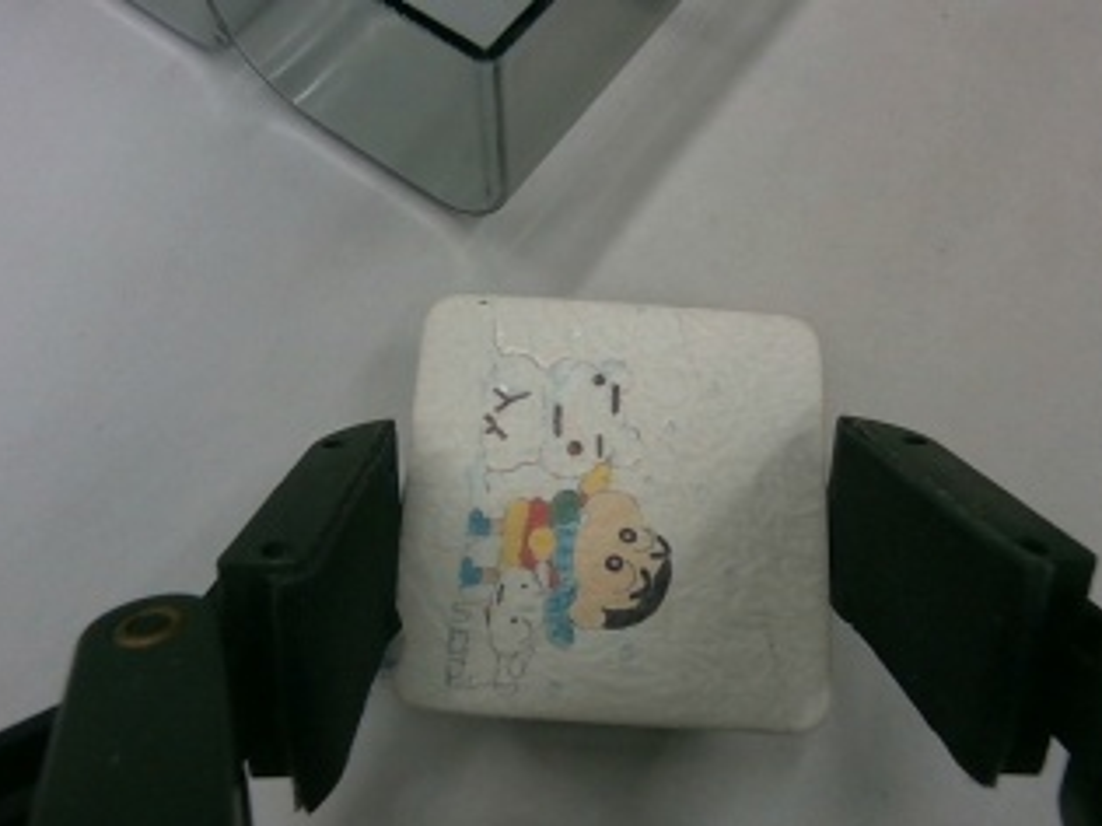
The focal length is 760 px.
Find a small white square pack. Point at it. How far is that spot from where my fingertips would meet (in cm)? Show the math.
Where the fingertips would meet: pixel (617, 470), depth: about 11.4 cm
Small white square pack: pixel (610, 554), depth: about 8.8 cm
Forward = object depth - fingertip depth = 8.8 - 11.4 = -2.6 cm
Right of the fingertips: about -0.3 cm
Down from the fingertips: about 0.8 cm
Total distance = sqrt(forward^2 + right^2 + down^2) = sqrt((-2.6)^2 + (-0.3)^2 + 0.8^2) = 2.7 cm
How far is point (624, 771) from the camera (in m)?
0.111
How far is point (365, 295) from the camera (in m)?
0.134
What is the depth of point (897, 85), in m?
0.151
